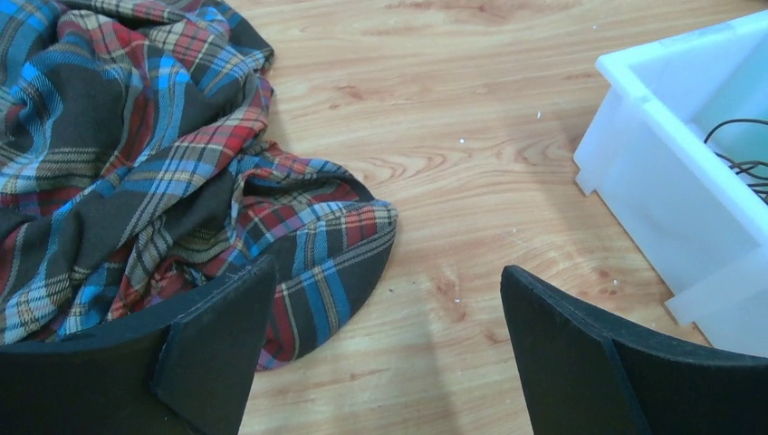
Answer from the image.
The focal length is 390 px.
Operator: How far to the side of the end effector does the white bin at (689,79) lie? Measure in centimetres. No need to be exact. Digits only. Positive means right.
Robot: 18
Operator: How far is the white bin beyond where the jaws currently end, along the gripper axis? Measure in centimetres. No need to be exact. Digits only.
Robot: 13
